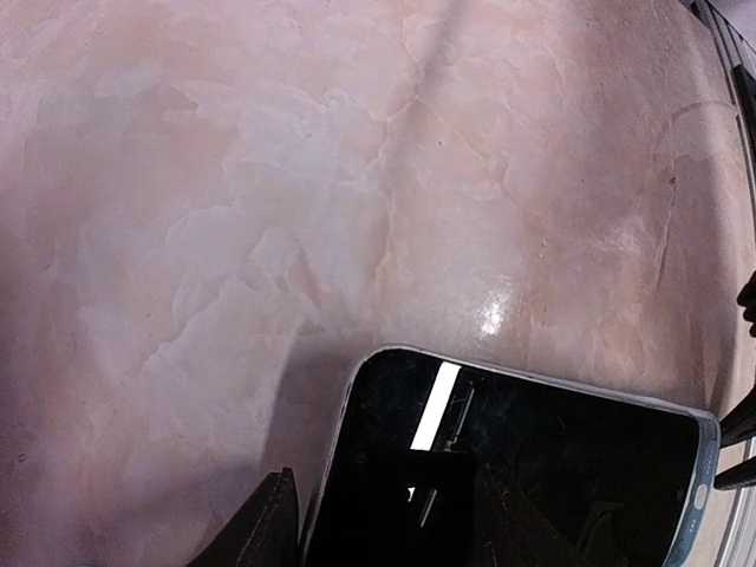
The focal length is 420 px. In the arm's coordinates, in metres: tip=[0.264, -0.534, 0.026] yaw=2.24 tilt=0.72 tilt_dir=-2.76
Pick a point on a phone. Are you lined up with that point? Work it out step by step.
Phone: at (603, 471)
Going straight down, the gripper lands at: (374, 480)
Gap right in the image ≈ 0.080 m
Gap up in the image ≈ -0.010 m (as if seen from straight overhead; perspective puts the point's pixel above the landing spot)
Image right, in the arm's axes = (cos(yaw), sin(yaw)) = (cos(2.24), sin(2.24)) = (-0.620, 0.784)
Image up, in the arm's axes = (-sin(yaw), cos(yaw)) = (-0.784, -0.620)
Move = gap right · image right + gap up · image up = 0.080 · (-0.620, 0.784) + (-0.010) · (-0.784, -0.620) = (-0.042, 0.069) m
New position = tip + move = (0.264, -0.534) + (-0.042, 0.069) = (0.222, -0.465) m
Distance to move = √((-0.042)² + 0.069²) = 0.081 m
Lined up (within 0.02 m)? 0.081 ≥ 0.02, so no
